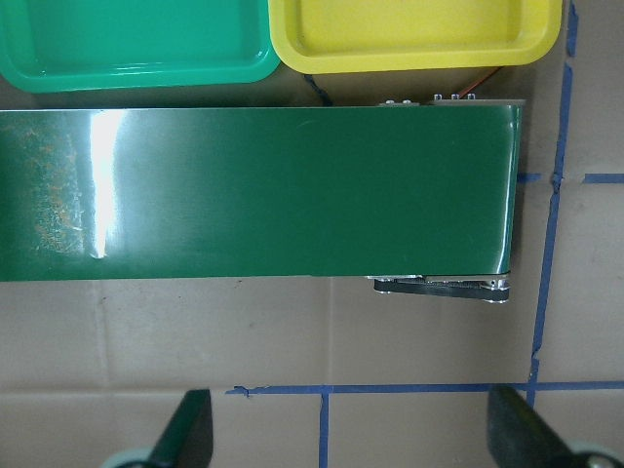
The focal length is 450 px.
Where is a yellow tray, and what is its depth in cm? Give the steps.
Location: (322, 36)
Opposite edges: (271, 36), (556, 36)
Span in the image = 556 - 271 = 285 px
Real span ≈ 25.7 cm
Distance from the camera = focal length × real span / span in the image = 450 × 25.7 / 285 = 40.6 cm
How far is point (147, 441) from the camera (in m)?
0.523
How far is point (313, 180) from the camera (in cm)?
38.8
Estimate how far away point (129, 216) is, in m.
0.391
